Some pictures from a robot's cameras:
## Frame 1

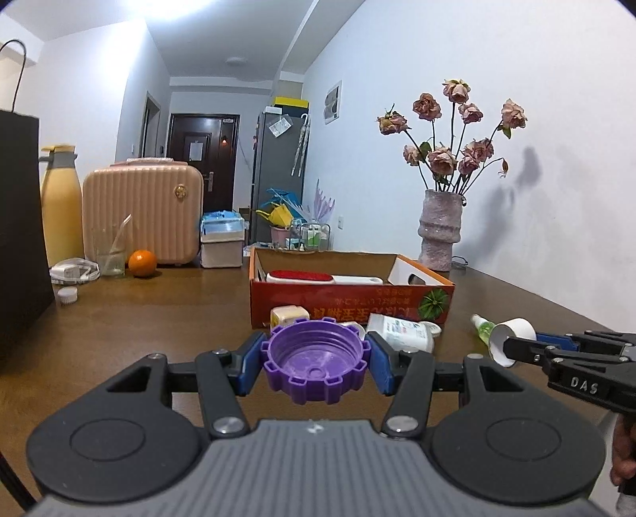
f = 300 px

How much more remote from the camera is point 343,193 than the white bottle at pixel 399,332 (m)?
1.826 m
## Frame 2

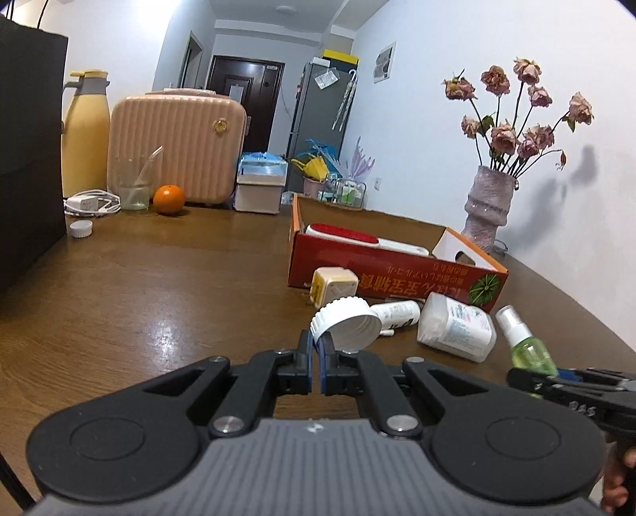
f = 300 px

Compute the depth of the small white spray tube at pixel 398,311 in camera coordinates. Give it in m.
0.303 m
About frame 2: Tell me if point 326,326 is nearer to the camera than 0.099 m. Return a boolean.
false
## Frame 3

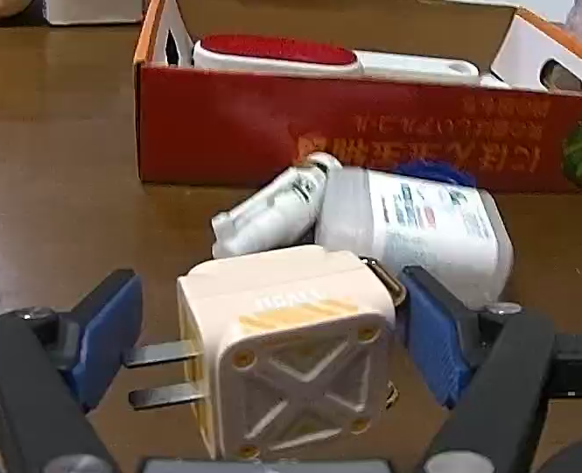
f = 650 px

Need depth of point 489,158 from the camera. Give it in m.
0.376 m
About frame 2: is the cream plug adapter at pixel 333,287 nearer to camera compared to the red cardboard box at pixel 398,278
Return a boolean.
true
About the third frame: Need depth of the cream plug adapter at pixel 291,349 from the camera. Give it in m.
0.128 m
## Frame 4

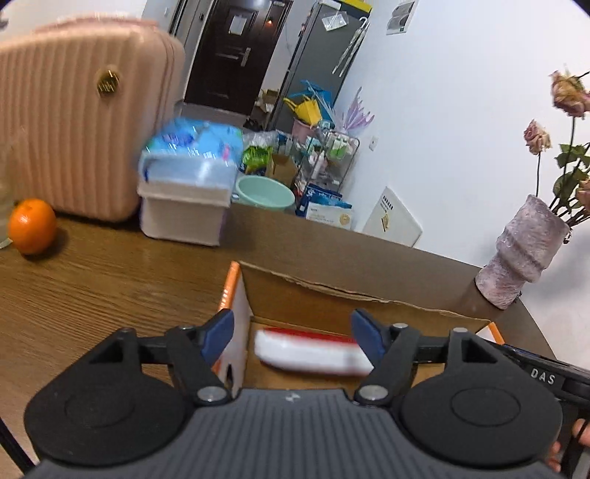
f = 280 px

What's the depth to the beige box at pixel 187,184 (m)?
0.259 m
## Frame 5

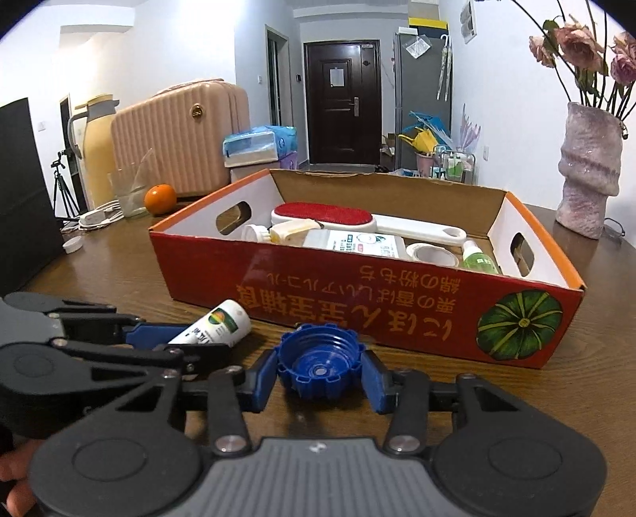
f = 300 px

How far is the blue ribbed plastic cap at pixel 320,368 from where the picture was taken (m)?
0.150 m
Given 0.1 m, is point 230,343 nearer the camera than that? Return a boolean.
false
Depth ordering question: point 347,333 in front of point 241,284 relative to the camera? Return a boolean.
true
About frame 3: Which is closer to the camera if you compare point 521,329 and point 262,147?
point 521,329
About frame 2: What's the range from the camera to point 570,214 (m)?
0.613 m
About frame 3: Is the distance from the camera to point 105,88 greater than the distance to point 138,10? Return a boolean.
false
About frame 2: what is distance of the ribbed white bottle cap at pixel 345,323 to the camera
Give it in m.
0.145 m
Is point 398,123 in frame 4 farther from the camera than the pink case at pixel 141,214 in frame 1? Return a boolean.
true
